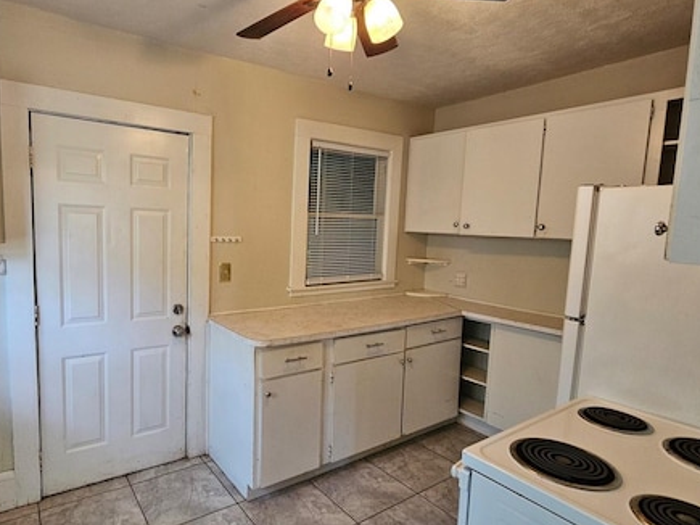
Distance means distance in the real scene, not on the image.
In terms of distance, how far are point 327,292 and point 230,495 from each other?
1.46 m

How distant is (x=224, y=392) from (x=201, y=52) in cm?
199

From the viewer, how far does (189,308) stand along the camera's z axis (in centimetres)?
238

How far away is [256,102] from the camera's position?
2575mm

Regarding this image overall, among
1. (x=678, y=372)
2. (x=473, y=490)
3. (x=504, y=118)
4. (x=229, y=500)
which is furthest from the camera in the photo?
(x=504, y=118)

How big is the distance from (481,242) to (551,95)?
3.59ft

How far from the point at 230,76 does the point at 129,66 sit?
23.3 inches

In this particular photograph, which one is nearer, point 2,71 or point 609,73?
point 2,71

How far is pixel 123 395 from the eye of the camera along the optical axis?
2.18 metres

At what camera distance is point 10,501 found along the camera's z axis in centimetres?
182

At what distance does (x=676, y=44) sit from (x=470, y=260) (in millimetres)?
1698

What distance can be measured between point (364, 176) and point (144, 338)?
80.0 inches

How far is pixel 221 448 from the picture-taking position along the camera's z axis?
237 cm

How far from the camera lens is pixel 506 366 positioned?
2935 millimetres

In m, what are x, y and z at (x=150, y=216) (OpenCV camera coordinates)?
(-1.15, -0.26, 2.20)

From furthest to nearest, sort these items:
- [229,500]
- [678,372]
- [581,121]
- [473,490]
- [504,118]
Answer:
[504,118] > [581,121] > [229,500] > [678,372] > [473,490]

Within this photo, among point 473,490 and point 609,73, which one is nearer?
point 473,490

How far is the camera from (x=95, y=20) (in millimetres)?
1892

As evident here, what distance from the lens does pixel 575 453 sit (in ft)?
4.29

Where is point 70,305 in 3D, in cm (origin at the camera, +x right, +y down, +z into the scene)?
(-149, 23, 198)

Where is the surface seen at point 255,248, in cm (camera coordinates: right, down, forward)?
(-65, -9, 266)

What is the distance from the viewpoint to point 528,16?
2.10 m
